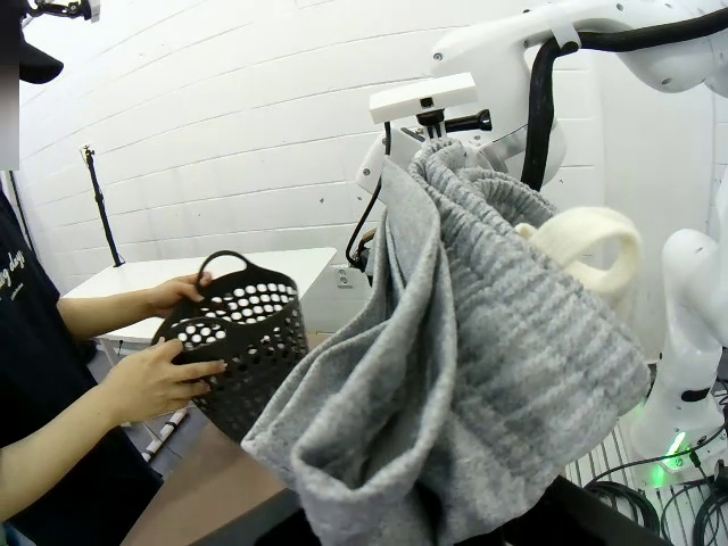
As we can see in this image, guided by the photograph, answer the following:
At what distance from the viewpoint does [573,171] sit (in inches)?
57.25

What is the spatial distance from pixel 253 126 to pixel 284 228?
490 mm

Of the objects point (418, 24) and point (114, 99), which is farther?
point (114, 99)

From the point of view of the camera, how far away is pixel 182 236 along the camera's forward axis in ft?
6.653

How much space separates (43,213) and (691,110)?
12.182 feet

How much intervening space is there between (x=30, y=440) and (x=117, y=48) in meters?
2.091

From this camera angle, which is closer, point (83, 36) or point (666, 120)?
point (666, 120)

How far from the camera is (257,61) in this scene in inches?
62.16

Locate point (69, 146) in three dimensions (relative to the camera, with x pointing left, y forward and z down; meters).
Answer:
(1.772, 1.954, -0.799)

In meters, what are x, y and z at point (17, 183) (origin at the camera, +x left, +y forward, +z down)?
(2.527, 2.188, -0.692)

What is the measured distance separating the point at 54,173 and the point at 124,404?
2.499m

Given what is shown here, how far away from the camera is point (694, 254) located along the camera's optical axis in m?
0.468

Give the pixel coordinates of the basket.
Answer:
(240, 342)

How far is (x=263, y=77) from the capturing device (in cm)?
160.7

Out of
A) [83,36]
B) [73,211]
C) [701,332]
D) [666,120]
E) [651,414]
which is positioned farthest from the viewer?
[73,211]

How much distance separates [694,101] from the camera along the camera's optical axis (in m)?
1.151

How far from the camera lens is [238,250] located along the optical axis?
1981 mm

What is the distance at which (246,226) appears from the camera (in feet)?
6.281
